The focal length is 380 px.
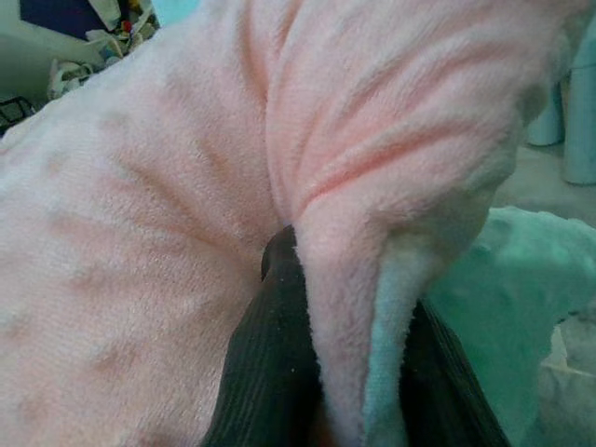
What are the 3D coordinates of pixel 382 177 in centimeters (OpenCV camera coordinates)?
(1.4, -0.7, 6.3)

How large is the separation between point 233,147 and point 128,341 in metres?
0.053

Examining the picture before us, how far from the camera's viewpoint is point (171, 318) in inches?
3.12

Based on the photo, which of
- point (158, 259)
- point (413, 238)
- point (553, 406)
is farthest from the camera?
point (553, 406)

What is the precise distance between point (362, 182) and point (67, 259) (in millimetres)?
67

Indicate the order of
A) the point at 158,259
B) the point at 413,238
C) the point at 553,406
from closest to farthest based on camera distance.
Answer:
the point at 413,238
the point at 158,259
the point at 553,406

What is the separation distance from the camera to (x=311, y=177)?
7.8 centimetres

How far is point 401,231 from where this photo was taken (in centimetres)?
6.1

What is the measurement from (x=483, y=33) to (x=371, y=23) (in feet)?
0.067

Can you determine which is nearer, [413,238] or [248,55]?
[413,238]

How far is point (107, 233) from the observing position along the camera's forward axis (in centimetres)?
8.7

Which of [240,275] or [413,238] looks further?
[240,275]

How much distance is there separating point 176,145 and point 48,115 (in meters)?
0.052

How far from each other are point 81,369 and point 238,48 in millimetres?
84

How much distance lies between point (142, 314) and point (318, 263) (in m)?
0.041

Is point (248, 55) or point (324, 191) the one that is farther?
point (248, 55)

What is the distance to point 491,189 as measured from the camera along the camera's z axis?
6.6 cm

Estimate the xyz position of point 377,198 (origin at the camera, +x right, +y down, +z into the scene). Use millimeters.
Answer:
(12, -3, 60)

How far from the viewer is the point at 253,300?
0.068 metres

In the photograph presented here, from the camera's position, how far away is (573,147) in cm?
84.1

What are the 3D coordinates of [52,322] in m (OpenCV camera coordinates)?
(-0.052, 0.022, 0.080)

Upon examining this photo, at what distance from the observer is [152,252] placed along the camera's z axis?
0.087m

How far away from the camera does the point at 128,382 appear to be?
73 millimetres
